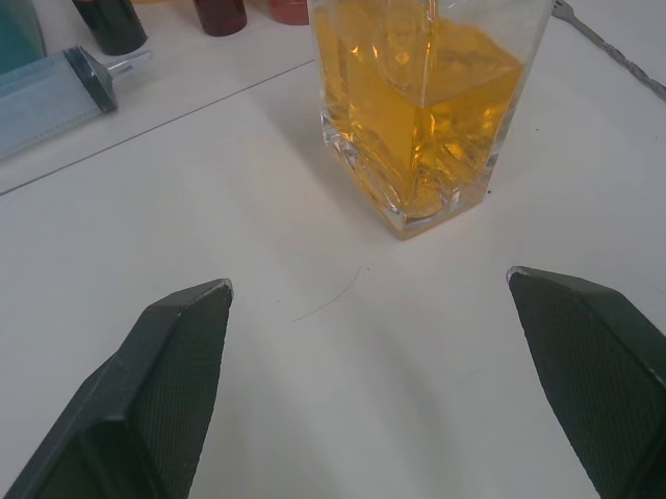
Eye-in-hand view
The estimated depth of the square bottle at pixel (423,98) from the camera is 143mm.
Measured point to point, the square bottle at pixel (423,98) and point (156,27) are 298mm apart.
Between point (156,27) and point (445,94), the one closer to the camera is point (445,94).
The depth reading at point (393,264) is 194mm.
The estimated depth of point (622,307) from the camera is 71mm.
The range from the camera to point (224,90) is 285mm.
